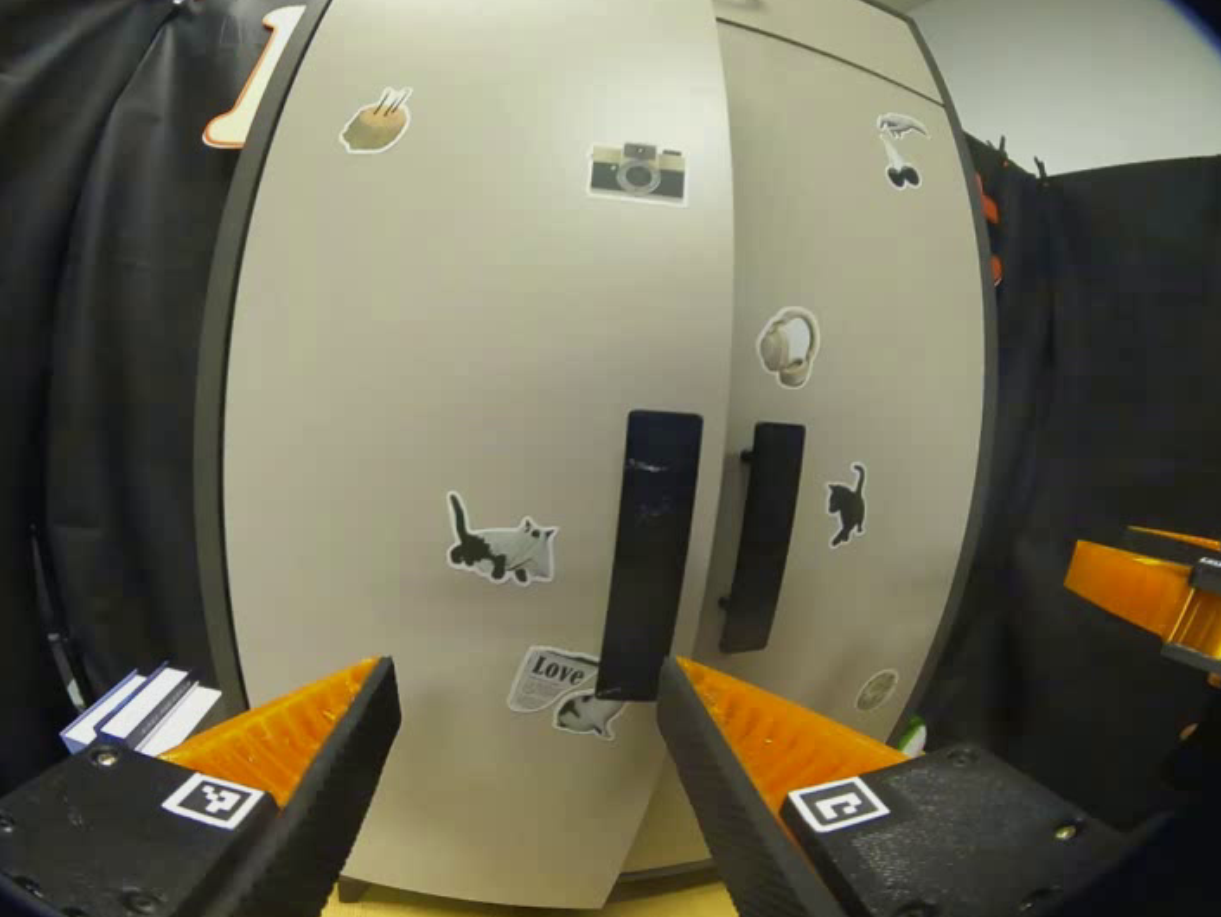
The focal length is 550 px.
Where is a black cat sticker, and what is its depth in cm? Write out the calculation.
Position in the image: (495, 552)
Edge pixels: (452, 529), (554, 563)
Apparent size = √((554 - 452)² + (563 - 529)²) = 108 px
True size ≈ 4.2 cm
Depth = focal length · true size / apparent size = 550 · 4.2 / 108 = 21.4 cm
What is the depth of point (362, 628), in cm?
21.1
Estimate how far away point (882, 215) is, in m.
0.28
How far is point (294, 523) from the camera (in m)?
0.21
